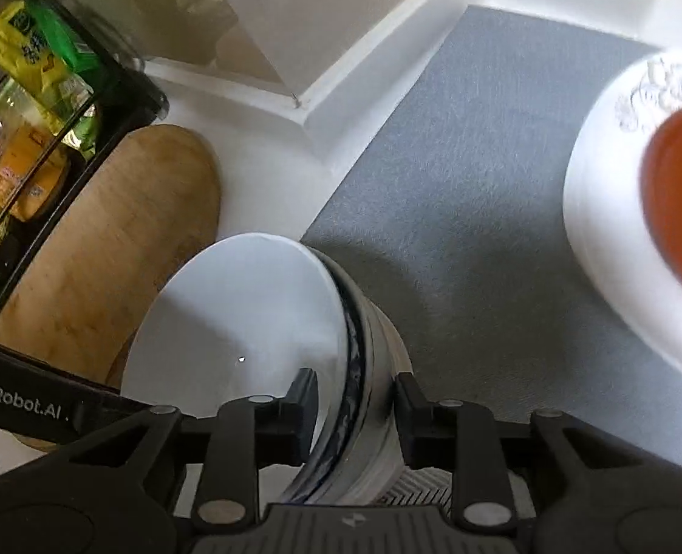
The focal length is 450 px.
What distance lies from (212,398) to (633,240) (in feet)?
0.698

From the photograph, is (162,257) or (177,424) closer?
(177,424)

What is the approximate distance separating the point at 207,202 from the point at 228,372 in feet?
0.657

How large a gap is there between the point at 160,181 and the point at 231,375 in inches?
10.88

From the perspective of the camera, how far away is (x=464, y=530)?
0.055 meters

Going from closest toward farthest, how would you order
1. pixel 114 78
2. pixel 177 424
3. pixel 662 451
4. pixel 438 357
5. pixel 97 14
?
1. pixel 177 424
2. pixel 662 451
3. pixel 438 357
4. pixel 97 14
5. pixel 114 78

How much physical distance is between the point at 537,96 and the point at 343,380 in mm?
236

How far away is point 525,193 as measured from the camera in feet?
0.798

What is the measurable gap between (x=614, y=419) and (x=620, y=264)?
7.3cm

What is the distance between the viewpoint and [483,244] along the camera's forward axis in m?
0.243

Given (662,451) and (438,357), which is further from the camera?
(438,357)

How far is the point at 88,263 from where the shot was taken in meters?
0.399

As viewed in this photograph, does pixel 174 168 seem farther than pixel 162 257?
Yes

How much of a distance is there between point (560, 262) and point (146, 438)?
8.35 inches

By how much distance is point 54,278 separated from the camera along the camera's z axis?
0.420 metres

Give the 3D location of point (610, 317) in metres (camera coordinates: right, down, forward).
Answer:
(0.133, 0.020, 0.198)

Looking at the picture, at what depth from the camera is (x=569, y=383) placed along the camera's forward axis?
193 mm

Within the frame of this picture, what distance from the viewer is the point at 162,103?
48.7cm

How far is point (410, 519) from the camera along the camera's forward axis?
5.6 cm

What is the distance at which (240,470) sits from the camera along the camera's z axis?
6.9 cm

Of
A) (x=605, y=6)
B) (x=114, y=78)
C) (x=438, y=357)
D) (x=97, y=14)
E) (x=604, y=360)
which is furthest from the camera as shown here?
(x=114, y=78)

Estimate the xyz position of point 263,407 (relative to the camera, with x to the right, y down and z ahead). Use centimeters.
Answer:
(-1.7, 2.9, 9.7)

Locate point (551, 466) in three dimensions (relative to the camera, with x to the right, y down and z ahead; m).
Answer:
(0.036, 0.033, 0.068)
